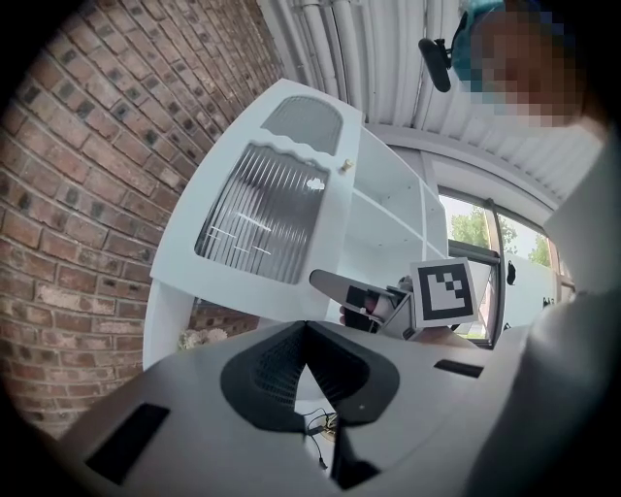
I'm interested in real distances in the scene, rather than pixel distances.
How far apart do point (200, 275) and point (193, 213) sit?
10.2cm

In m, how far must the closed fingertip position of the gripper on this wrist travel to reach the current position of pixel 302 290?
0.137

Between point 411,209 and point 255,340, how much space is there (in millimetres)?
718

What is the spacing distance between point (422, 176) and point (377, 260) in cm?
97.7

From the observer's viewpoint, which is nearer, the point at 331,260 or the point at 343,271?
the point at 331,260

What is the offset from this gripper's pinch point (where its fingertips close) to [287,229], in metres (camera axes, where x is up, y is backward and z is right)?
(0.085, -0.153, -0.047)

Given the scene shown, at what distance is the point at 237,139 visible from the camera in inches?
9.50

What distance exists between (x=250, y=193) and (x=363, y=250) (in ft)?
1.758

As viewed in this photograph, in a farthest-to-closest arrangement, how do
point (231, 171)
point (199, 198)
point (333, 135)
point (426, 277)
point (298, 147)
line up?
point (333, 135), point (298, 147), point (231, 171), point (199, 198), point (426, 277)

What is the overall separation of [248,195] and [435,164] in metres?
1.682

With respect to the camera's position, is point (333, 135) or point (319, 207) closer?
point (319, 207)

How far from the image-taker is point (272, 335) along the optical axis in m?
0.080

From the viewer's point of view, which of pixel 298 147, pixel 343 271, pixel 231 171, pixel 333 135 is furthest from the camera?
pixel 343 271

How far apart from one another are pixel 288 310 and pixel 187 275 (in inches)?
6.76

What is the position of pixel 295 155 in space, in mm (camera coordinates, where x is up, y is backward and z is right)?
(196, -285, -30)

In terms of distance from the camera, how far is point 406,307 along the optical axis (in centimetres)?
11.5

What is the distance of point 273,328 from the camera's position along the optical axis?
0.090m

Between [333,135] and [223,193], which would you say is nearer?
[223,193]

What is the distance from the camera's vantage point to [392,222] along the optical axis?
431 mm

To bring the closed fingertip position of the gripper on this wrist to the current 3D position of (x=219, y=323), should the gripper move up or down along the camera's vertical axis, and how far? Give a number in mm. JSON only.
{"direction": "down", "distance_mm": 323}

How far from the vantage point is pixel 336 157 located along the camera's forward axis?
1.034ft

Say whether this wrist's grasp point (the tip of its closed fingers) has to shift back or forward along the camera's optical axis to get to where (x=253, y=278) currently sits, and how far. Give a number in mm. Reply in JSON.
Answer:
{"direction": "forward", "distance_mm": 113}

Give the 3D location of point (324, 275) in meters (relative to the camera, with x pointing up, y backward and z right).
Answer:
(-0.038, -0.195, 0.021)

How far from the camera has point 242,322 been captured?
773 millimetres

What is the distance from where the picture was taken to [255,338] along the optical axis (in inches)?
2.93

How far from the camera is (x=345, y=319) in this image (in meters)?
0.215

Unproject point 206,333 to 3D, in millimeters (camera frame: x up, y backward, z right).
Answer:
(-263, -352, -312)
